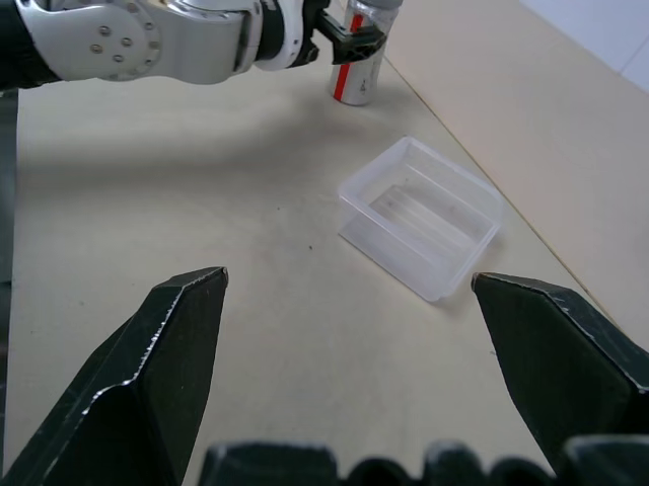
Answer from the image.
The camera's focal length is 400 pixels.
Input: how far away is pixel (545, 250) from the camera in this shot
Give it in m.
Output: 0.337
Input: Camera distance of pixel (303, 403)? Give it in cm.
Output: 22.5
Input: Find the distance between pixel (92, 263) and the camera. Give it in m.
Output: 0.250
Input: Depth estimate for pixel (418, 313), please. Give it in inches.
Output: 10.9
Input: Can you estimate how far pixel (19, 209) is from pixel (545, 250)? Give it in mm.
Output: 398
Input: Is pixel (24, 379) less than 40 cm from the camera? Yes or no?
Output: yes
